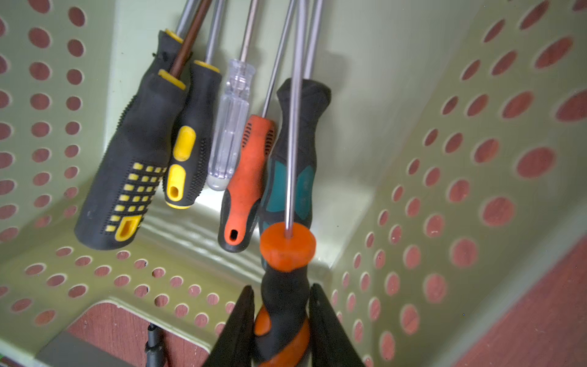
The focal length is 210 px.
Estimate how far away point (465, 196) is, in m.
0.072
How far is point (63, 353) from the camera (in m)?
0.104
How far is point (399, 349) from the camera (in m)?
0.077
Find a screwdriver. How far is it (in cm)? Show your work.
Pixel: (133, 166)
Opposite edges: (123, 111), (170, 132)
Apparent size = √((170 − 123)² + (132 − 111)²) = 51 px
Actual size ≈ 2.8 cm
Depth = focal length × actual size / apparent size = 210 × 2.8 / 51 = 11.5 cm
